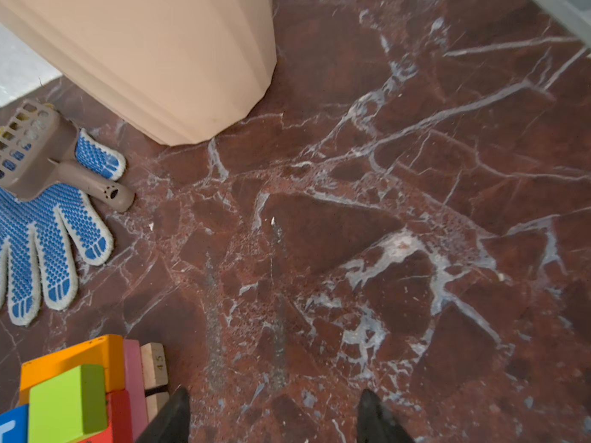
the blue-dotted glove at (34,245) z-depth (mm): 234
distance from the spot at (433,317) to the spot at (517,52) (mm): 197
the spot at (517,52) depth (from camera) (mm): 235
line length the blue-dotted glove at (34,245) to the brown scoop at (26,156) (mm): 76
